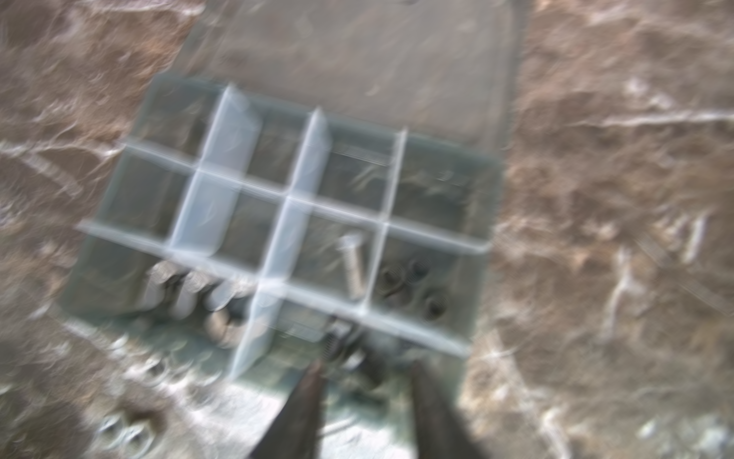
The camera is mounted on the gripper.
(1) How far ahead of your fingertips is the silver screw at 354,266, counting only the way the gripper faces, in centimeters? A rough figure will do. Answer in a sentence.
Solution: The forward distance from the fingertips along the gripper's pointing direction to the silver screw at 354,266 is 12 cm.
